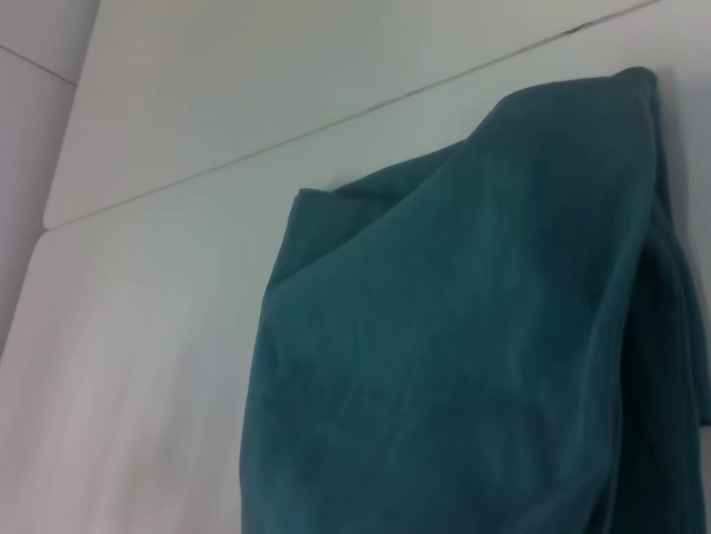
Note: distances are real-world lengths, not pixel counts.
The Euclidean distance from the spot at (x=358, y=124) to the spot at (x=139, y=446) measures 11.9 inches.
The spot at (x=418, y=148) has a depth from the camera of 16.7 inches.
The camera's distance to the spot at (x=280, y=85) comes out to 22.0 inches.
